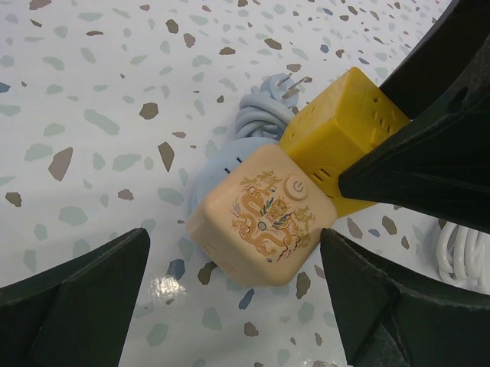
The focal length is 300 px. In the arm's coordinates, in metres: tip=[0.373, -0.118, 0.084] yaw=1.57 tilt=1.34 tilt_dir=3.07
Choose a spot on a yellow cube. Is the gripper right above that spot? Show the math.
Yellow cube: at (336, 138)
Going straight down, the gripper lands at: (233, 235)
Error right in the image ~ 0.043 m
Error up in the image ~ 0.041 m
Image right, in the arm's axes = (cos(yaw), sin(yaw)) = (cos(1.57), sin(1.57)) = (0.001, 1.000)
Image up, in the arm's axes = (-sin(yaw), cos(yaw)) = (-1.000, 0.001)
Move = error right * image right + error up * image up = 0.043 * (0.001, 1.000) + 0.041 * (-1.000, 0.001) = (-0.041, 0.043) m
Target = tip + move = (0.373, -0.118) + (-0.041, 0.043) = (0.332, -0.075) m
Distance to move = sqrt((-0.041)**2 + 0.043**2) = 0.059 m
Lined up (within 0.02 m)? 0.059 >= 0.02, so no
